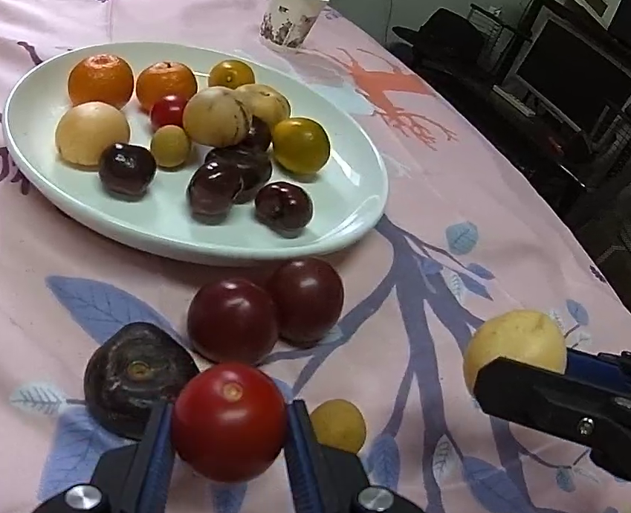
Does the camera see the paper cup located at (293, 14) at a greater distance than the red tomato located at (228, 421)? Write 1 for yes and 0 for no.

1

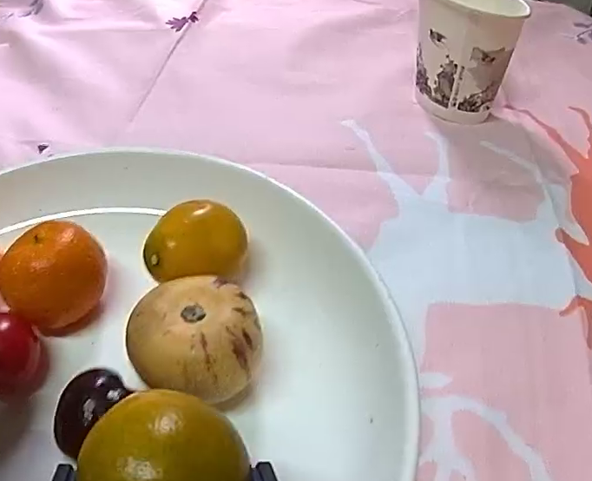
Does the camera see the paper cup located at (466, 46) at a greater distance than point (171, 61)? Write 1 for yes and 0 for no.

0

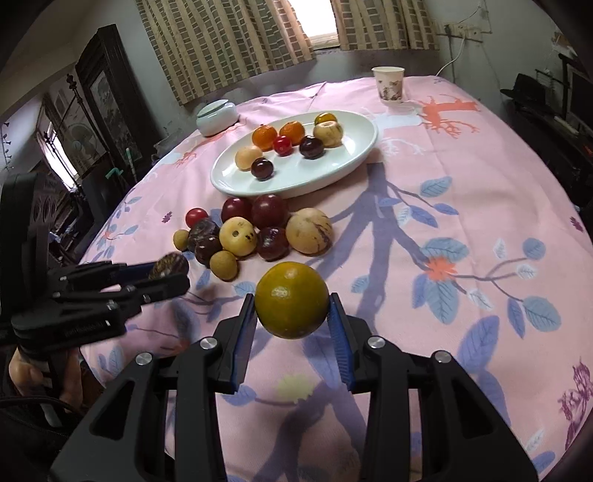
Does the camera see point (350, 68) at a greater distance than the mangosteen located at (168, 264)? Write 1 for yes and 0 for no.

1

